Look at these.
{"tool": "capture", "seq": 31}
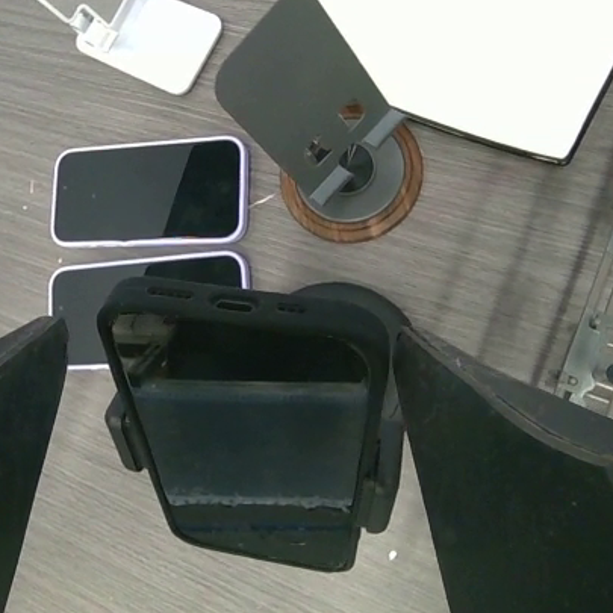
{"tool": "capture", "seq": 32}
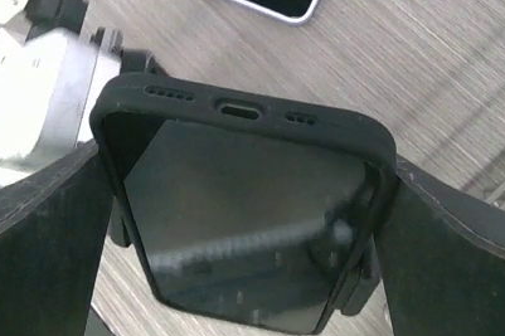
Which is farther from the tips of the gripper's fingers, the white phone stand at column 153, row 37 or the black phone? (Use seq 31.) The white phone stand.
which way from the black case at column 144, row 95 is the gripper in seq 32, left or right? Right.
